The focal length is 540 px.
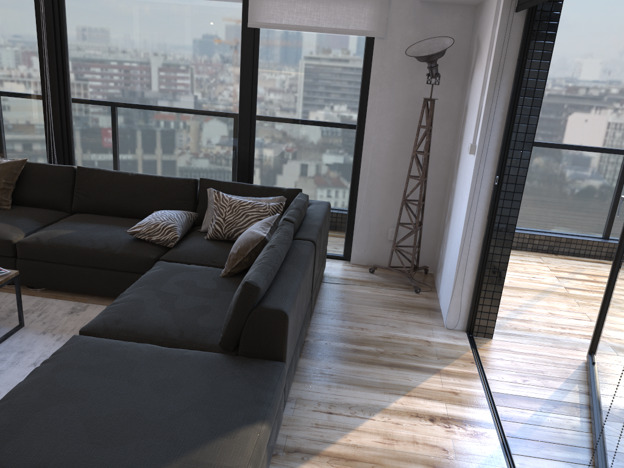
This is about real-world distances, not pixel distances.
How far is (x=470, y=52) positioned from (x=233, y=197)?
198cm

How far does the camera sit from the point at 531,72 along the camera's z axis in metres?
3.01

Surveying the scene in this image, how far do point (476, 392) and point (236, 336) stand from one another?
1361 millimetres

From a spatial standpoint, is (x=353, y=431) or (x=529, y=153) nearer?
(x=353, y=431)

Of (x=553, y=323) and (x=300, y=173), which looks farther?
(x=300, y=173)

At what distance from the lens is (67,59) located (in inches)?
173

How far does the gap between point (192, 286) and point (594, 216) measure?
415 cm

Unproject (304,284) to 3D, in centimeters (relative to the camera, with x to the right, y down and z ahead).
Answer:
(-4, 23, 287)

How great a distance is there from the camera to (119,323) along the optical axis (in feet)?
8.36

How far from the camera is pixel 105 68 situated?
4.39m

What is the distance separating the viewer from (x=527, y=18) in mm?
2903

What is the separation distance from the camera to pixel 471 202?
3281 millimetres

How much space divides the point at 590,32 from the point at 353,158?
37764 millimetres

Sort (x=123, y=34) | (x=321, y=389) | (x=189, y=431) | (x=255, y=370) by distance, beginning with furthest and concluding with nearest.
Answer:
(x=123, y=34) → (x=321, y=389) → (x=255, y=370) → (x=189, y=431)

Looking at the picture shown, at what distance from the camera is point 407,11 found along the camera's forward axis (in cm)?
390

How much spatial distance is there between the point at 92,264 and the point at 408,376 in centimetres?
209

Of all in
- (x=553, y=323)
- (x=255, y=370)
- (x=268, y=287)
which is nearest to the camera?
(x=255, y=370)

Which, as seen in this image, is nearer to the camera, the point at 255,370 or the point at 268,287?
the point at 255,370

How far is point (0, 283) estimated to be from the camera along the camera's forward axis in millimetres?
2897

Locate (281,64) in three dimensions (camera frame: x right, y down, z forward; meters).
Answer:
(-0.24, -1.39, 4.21)

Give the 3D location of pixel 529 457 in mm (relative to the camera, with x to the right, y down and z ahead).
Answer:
(995, 988, 2475)

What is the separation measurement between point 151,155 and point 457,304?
2.79 meters

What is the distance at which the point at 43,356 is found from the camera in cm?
288
